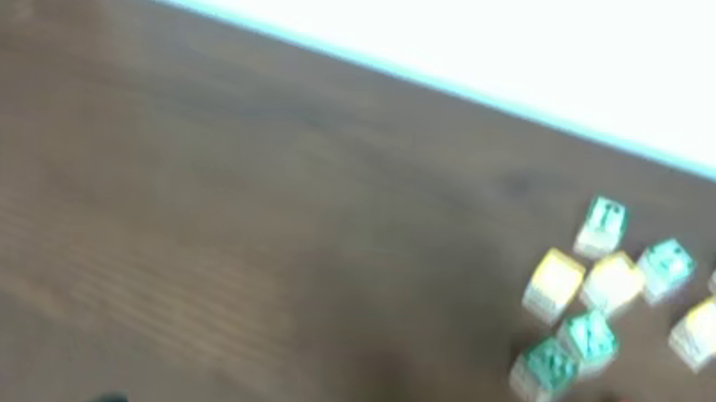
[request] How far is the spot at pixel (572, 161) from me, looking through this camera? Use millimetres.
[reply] 527 mm
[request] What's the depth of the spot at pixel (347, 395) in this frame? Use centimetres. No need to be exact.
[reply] 38 cm
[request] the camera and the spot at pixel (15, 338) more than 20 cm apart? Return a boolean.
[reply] true
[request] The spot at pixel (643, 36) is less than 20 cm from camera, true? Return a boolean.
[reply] false
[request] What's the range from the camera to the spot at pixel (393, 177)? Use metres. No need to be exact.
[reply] 0.50 m
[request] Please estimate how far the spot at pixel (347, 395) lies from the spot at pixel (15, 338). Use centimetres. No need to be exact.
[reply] 22 cm
